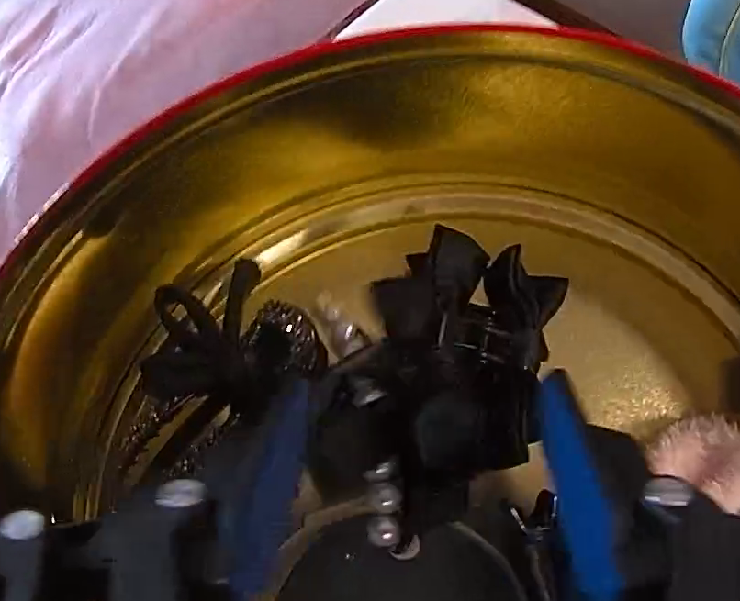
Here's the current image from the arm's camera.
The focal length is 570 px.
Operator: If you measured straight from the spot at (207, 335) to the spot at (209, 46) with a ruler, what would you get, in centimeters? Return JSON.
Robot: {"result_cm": 53.2}
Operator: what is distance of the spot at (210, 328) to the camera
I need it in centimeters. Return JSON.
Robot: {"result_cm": 13.8}
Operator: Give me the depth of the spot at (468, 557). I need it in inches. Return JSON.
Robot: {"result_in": 5.4}
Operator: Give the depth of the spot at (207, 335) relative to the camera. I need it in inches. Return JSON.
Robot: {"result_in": 5.4}
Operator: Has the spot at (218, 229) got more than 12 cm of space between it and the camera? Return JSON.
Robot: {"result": true}
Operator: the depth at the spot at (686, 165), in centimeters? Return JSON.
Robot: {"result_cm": 14.1}
